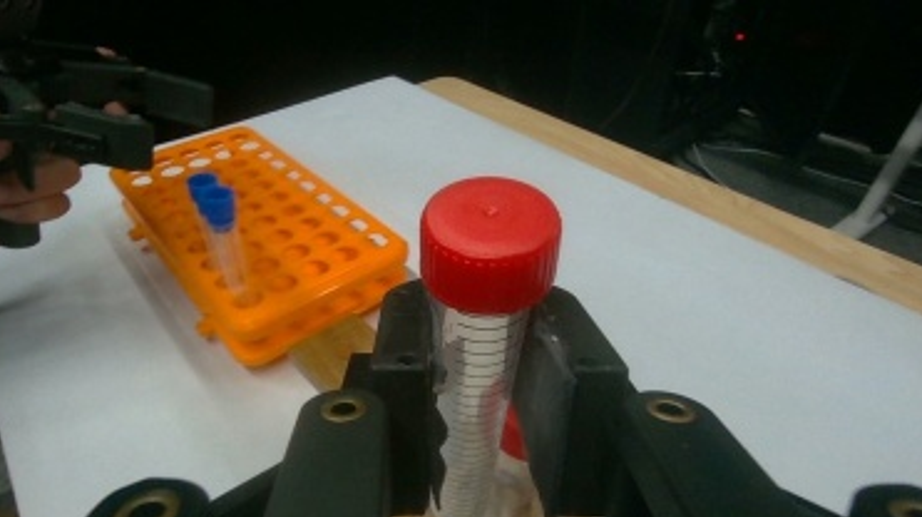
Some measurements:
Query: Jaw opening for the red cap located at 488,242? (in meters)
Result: 0.017 m
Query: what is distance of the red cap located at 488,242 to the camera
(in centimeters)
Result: 6.5 cm
